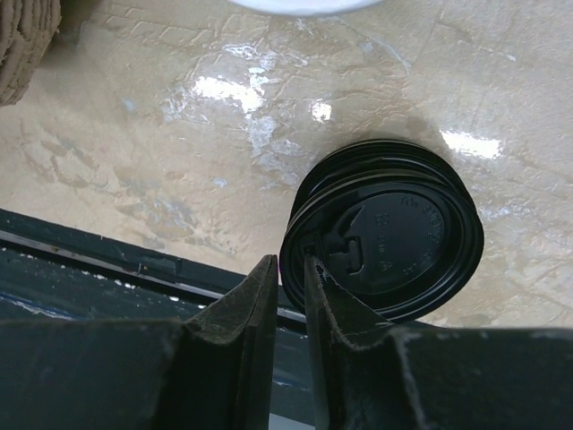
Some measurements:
Would the black lid remain out ahead of the end effector after it moves 5 cm forward? Write 1 for yes and 0 for no.
Answer:
0
Figure out whether the black lid lies left or right of the hand.
Answer:
Right.
